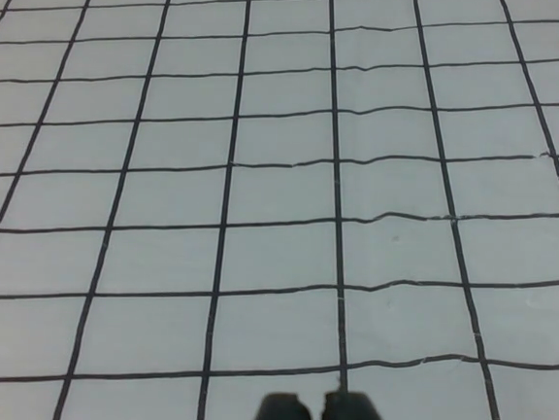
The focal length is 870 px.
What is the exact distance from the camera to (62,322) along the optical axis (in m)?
0.33

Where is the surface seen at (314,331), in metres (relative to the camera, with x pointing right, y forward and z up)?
(0.013, 0.321, -0.045)

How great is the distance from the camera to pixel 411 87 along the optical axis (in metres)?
0.44

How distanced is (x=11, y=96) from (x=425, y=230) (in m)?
0.23

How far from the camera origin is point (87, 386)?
30.8cm

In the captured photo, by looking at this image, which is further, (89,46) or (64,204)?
(89,46)

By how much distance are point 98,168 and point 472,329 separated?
18.8cm

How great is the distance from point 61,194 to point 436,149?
170 millimetres

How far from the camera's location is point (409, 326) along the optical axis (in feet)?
1.05

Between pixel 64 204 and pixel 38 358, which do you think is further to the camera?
pixel 64 204

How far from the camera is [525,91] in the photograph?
43.1cm

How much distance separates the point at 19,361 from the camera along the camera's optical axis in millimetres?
319

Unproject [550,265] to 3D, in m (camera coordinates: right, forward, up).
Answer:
(0.105, 0.338, -0.022)

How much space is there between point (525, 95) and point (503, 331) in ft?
0.52

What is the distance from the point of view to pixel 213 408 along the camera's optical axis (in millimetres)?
297

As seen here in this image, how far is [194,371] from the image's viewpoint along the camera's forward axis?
310 millimetres

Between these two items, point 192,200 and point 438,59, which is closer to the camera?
point 192,200

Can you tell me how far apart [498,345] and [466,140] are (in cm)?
12.6

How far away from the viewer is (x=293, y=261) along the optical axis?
350 millimetres

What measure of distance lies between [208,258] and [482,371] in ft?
0.39

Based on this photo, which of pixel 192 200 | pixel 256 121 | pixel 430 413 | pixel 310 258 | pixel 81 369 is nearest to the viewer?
pixel 430 413

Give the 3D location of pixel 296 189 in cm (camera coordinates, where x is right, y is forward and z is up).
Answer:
(0.8, 38.6, 0.9)

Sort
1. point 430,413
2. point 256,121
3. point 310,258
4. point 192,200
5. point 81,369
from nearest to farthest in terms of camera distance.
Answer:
point 430,413
point 81,369
point 310,258
point 192,200
point 256,121
